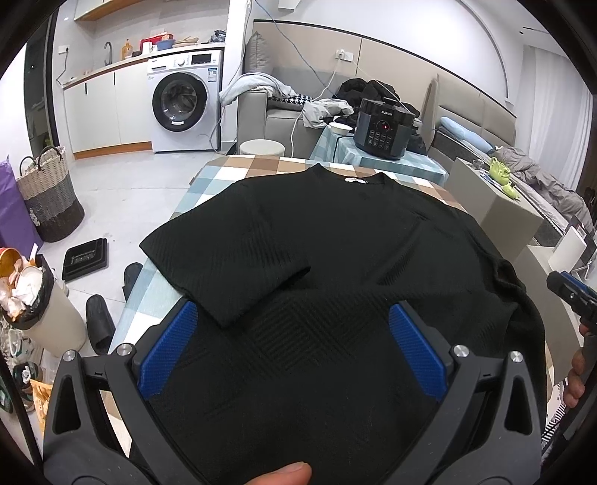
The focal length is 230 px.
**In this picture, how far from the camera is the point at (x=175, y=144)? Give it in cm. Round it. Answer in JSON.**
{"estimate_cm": 172}

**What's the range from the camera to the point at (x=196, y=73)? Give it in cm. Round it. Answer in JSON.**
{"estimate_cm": 134}

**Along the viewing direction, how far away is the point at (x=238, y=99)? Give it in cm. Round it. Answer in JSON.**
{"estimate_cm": 137}

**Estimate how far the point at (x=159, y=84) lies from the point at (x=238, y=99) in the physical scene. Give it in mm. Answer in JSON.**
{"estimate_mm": 744}

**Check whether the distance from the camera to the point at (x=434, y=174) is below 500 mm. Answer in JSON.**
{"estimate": false}

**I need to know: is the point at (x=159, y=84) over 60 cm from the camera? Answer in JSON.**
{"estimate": true}

